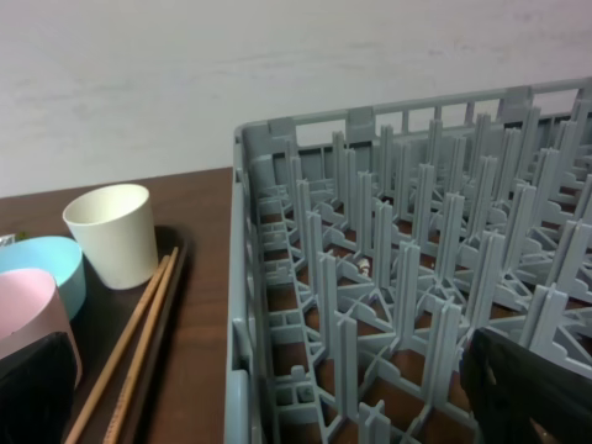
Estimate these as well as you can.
Is the spot at [8, 290] more than 100 millimeters from where the picture was taken?
Answer: Yes.
What distance is there between the spot at [8, 290] and the spot at [470, 56]? Tell me briefly.
Answer: Just about 595 millimeters.
Quick one: depth of the spot at [470, 56]? Answer in a sentence.
Answer: It's 559 millimeters away.
What's the camera depth reading for the spot at [78, 230]? Tell me briefly.
Answer: Close to 321 millimeters.
